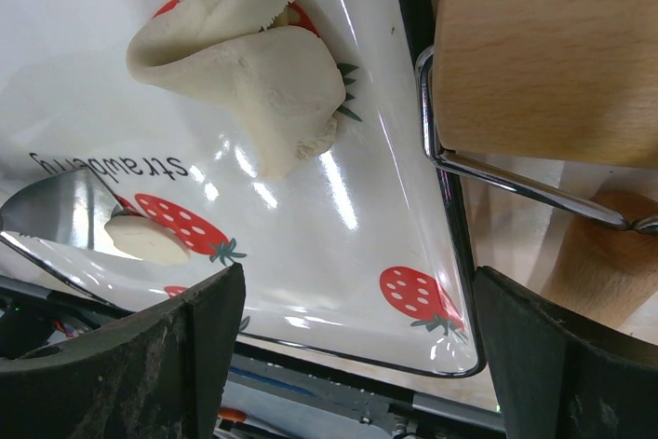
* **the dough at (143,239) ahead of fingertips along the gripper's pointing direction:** 6.6 centimeters
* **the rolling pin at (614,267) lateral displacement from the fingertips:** 6.9 centimeters right
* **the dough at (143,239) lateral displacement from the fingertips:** 13.3 centimeters left
